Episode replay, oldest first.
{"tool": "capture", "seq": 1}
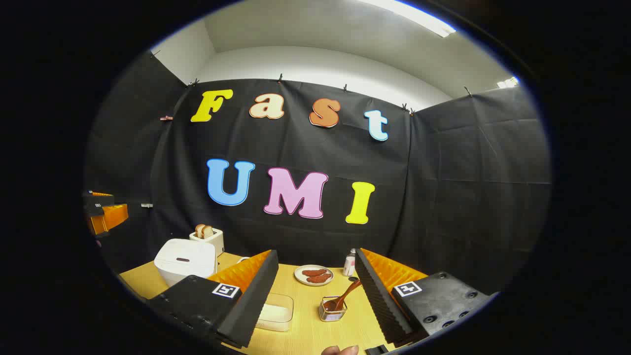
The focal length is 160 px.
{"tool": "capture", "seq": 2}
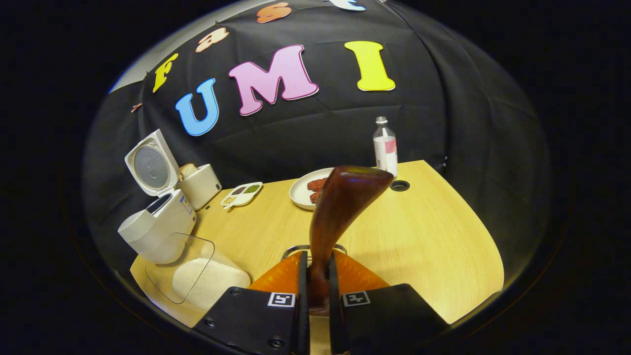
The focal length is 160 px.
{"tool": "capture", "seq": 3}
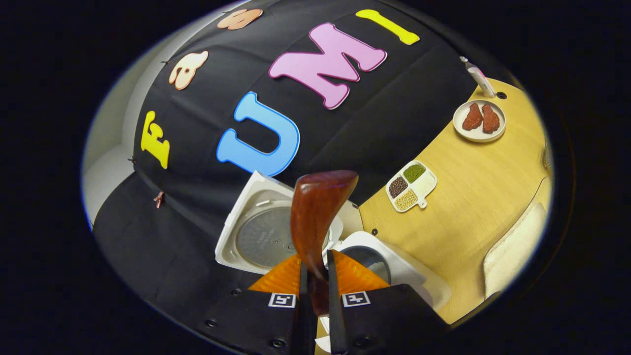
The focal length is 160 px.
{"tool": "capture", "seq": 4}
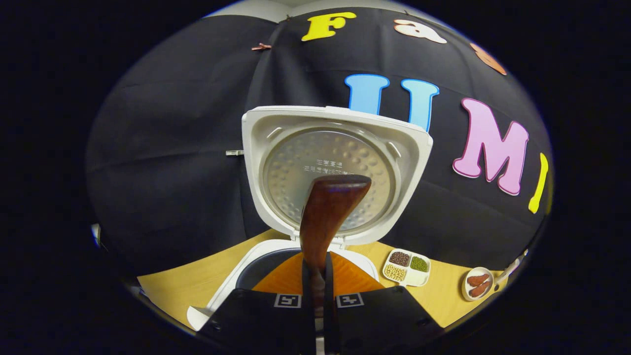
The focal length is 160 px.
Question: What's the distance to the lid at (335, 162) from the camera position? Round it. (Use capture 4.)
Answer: 0.18 m

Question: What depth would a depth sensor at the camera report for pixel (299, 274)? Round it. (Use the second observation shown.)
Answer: 0.09 m

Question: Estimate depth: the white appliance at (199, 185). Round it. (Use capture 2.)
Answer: 0.57 m

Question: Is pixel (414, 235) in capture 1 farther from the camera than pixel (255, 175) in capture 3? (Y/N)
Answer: Y

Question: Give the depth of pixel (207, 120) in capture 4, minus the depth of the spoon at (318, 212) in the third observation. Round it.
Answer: 0.54 m

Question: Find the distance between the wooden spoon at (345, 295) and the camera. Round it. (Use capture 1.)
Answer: 0.40 m

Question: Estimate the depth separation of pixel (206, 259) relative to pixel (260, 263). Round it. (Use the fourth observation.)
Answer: 0.12 m

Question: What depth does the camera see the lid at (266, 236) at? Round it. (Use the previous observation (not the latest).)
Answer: 0.27 m

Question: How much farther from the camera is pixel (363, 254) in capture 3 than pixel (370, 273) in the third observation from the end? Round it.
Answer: 0.19 m

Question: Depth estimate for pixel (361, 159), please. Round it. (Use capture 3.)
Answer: 0.58 m

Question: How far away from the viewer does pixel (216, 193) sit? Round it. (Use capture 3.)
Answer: 0.60 m

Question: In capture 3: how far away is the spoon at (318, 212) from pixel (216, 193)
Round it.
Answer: 0.68 m

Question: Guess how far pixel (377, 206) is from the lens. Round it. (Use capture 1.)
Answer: 0.98 m

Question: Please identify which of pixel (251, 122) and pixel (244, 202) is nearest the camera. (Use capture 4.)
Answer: pixel (251, 122)

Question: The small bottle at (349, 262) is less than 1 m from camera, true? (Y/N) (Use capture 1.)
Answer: Y

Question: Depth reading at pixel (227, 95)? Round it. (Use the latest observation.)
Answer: 0.57 m

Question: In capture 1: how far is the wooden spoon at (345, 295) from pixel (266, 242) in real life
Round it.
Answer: 0.62 m

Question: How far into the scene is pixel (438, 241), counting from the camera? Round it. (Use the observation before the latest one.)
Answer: 0.26 m

